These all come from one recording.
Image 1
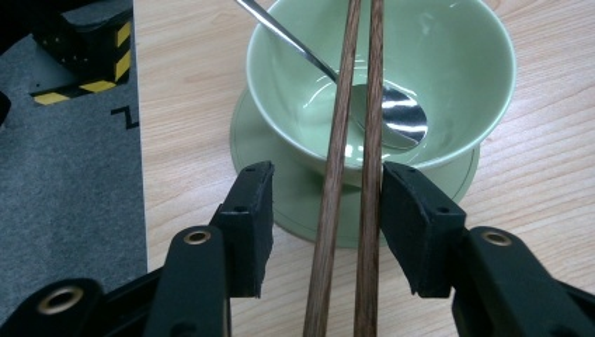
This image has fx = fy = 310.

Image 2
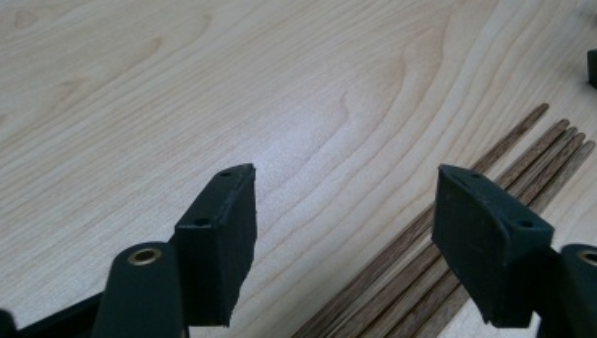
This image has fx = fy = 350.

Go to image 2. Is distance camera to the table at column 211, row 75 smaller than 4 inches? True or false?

false

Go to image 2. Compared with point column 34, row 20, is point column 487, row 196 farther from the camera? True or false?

false

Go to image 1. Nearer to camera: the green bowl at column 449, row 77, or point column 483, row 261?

point column 483, row 261

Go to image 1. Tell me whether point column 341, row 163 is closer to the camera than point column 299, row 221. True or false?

true

